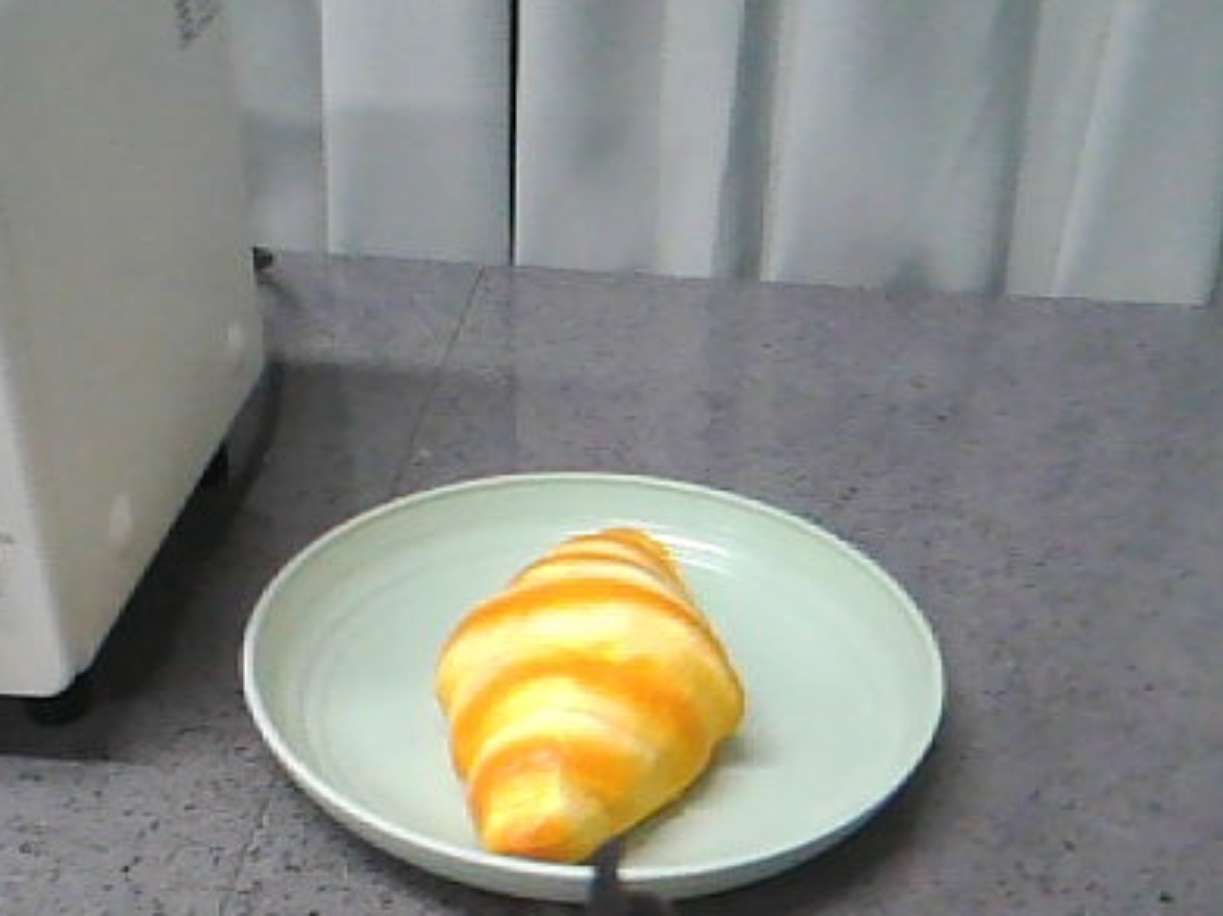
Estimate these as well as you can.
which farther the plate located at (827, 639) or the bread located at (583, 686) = plate
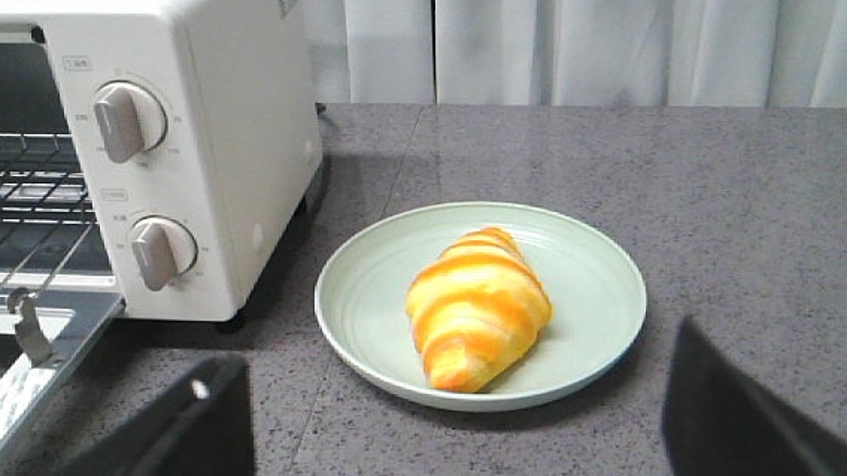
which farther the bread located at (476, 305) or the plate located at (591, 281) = plate
